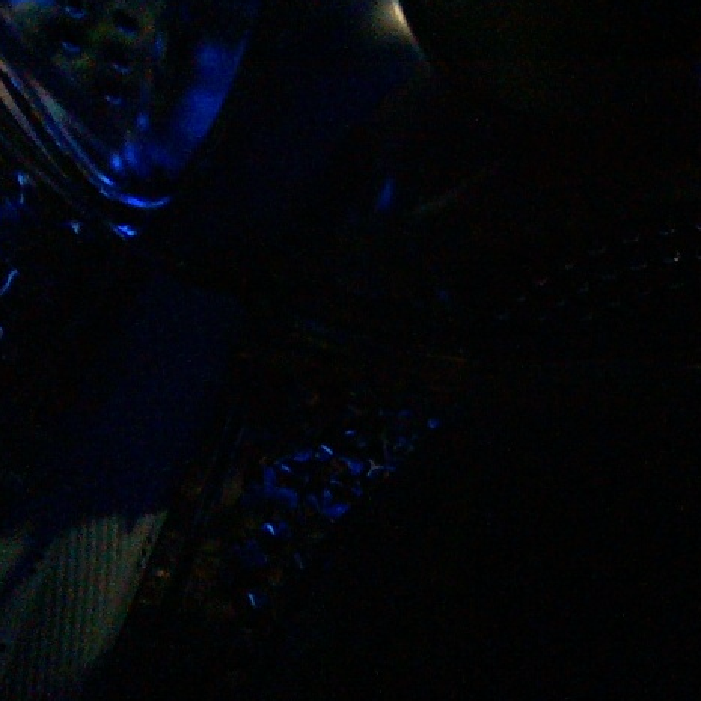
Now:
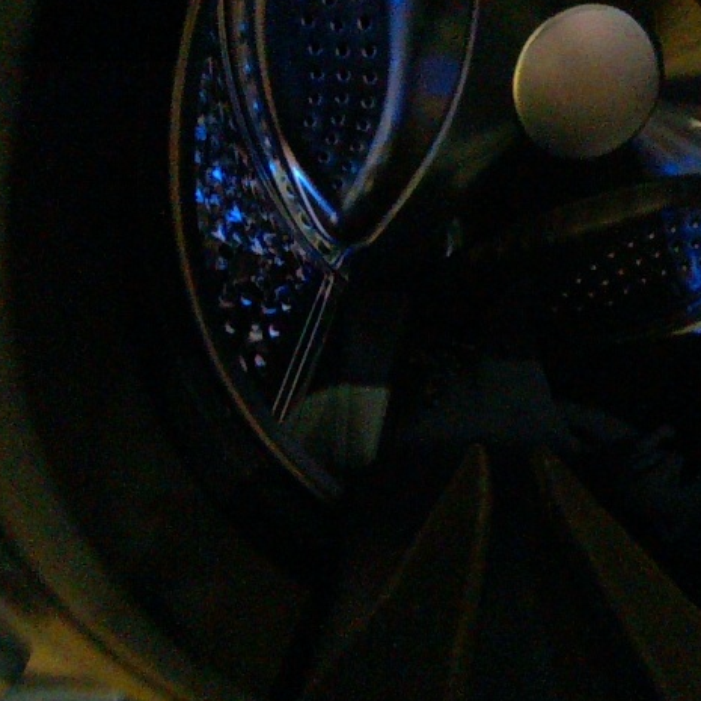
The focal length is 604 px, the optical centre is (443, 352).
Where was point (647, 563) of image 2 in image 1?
on the gripper
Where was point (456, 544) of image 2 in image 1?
on the gripper
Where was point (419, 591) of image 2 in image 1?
on the gripper
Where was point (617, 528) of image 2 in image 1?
on the gripper
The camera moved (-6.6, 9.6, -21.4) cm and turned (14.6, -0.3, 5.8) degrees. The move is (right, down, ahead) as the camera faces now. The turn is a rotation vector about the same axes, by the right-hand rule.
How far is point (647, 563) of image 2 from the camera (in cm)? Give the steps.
Match in image 1: it moves with the camera, so can't triangulate
Depth by eye ≈ 7.0 cm
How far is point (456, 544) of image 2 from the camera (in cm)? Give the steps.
Match in image 1: it moves with the camera, so can't triangulate
Depth by eye ≈ 7.2 cm
